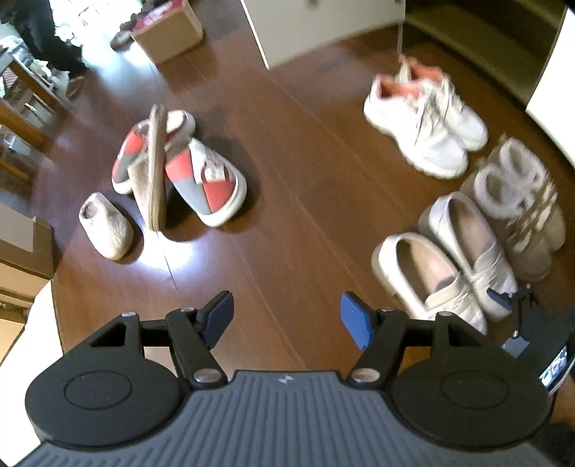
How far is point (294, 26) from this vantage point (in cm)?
40.9

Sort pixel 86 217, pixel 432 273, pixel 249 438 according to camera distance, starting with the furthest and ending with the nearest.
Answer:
pixel 86 217 → pixel 432 273 → pixel 249 438

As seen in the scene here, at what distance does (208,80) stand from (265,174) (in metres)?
0.430

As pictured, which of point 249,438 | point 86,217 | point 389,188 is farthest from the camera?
point 86,217

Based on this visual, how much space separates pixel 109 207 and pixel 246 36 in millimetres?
731

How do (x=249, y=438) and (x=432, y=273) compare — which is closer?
(x=249, y=438)

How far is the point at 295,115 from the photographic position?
563 mm

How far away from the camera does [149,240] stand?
534mm

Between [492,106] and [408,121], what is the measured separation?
32.5cm

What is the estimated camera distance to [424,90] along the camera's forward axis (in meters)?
0.402

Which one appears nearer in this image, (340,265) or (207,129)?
(340,265)

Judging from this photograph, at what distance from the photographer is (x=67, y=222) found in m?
0.643

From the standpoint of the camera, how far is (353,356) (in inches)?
14.97

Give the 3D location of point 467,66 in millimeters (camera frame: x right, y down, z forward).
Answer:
(514, -479, 527)

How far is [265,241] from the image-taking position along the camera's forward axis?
47.6 centimetres

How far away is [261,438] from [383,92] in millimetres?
545

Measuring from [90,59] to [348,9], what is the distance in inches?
80.51

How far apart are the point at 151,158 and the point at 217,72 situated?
43.2 cm

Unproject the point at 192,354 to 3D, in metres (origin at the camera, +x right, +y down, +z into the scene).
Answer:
(-0.028, 0.036, 0.070)

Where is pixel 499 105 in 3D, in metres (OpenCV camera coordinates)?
(0.541, -0.329, 0.468)

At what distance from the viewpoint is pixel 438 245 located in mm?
373

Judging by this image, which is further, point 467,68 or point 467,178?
point 467,68

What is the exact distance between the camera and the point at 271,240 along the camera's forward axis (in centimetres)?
47.5
